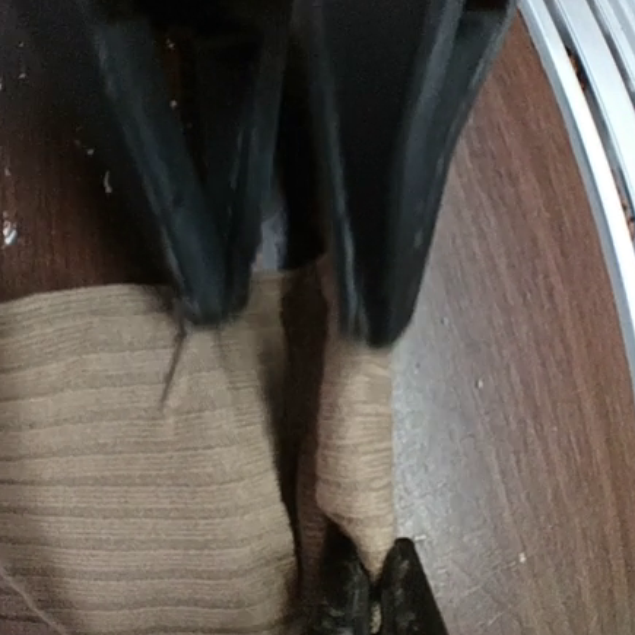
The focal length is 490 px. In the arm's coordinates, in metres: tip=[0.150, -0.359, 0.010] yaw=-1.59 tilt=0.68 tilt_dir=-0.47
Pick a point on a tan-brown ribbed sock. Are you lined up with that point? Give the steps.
Tan-brown ribbed sock: at (98, 482)
Where the gripper would land if lowered straight down: (360, 548)
Offset right in the image ≈ -0.054 m
Offset up in the image ≈ 0.017 m
Image right, in the arm's axes = (cos(yaw), sin(yaw)) = (cos(-1.59), sin(-1.59)) = (-0.019, -1.000)
Image up, in the arm's axes = (-sin(yaw), cos(yaw)) = (1.000, -0.019)
Move = offset right · image right + offset up · image up = -0.054 · (-0.019, -1.000) + 0.017 · (1.000, -0.019) = (0.018, 0.054) m
Goal = tip + move = (0.150, -0.359) + (0.018, 0.054) = (0.168, -0.305) m
Distance to move = √(0.018² + 0.054²) = 0.057 m
Lined up (within 0.02 m)? 0.057 ≥ 0.02, so no
